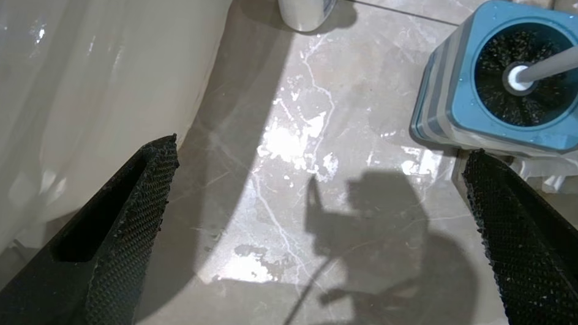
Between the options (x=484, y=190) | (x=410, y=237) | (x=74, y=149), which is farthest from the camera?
(x=410, y=237)

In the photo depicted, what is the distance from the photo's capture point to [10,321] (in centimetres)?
6.2

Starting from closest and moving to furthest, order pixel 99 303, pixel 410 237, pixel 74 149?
pixel 99 303
pixel 74 149
pixel 410 237

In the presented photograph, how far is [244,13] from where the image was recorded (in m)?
0.495

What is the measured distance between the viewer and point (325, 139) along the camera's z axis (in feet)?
1.596

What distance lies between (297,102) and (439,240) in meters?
0.241

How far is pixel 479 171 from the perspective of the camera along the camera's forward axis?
11.4 cm

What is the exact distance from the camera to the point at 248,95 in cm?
49.4

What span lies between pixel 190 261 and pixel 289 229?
13.5cm

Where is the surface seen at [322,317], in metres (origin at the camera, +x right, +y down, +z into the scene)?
(0.041, 0.192, 0.484)

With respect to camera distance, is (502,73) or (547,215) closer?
(547,215)

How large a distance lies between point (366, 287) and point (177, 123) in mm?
299

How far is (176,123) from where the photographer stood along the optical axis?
0.441m

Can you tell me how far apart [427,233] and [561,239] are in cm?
41.1

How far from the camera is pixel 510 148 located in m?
0.334

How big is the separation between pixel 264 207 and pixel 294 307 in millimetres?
130

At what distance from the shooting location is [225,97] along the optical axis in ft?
1.629

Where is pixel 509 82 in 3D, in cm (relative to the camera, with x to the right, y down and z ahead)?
(17.4, -6.3, 31.5)

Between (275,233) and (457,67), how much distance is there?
0.922 ft

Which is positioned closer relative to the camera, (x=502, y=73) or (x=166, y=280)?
(x=502, y=73)

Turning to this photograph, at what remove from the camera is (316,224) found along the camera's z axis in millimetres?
486

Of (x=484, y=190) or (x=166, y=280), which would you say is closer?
(x=484, y=190)

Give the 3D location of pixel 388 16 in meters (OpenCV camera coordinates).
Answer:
(0.119, -0.176, 0.481)
